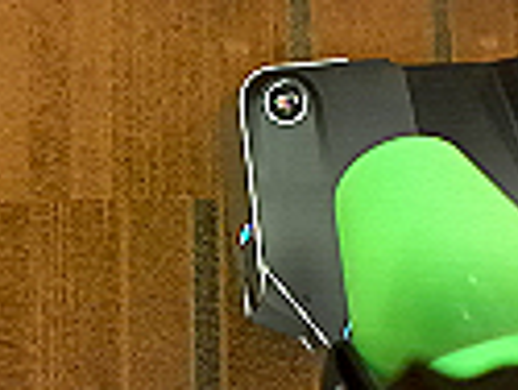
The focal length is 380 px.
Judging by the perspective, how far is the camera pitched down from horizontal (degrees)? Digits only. 83
